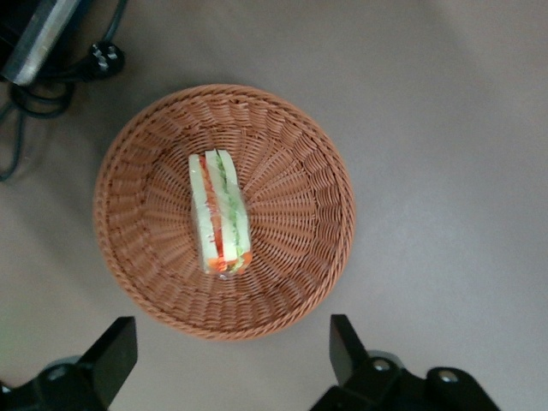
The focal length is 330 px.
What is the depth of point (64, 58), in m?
0.395
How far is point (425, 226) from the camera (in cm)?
42.2
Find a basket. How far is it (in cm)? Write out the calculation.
Position in the image: (291, 145)
Endpoints: (138, 114), (311, 309)
Size in pixels = sqrt((311 - 138)**2 + (309 - 114)**2) = 261 px
Real size ~ 28.9 cm
Distance from the camera = focal length * real size / size in pixels = 330 * 28.9 / 261 = 36.5 cm
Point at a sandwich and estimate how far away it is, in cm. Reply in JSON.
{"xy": [219, 213], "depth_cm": 32.6}
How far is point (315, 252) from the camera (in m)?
0.409
